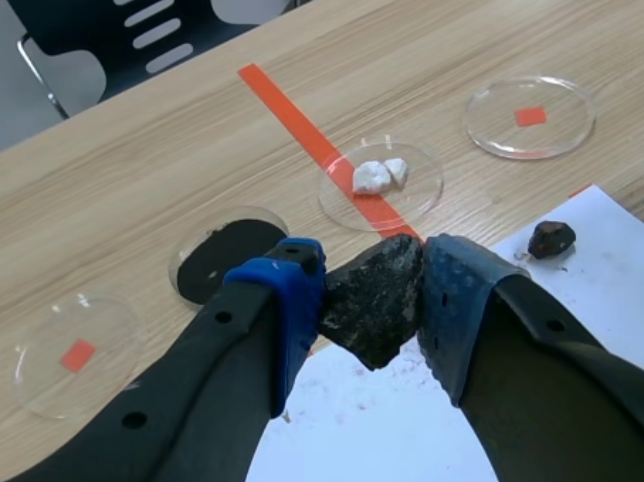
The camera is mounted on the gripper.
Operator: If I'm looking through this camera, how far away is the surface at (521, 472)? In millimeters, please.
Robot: approx. 100 mm
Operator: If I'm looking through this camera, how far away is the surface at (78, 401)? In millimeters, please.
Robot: approx. 345 mm
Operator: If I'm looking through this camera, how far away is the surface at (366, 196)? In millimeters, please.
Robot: approx. 411 mm
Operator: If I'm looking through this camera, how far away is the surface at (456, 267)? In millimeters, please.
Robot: approx. 119 mm
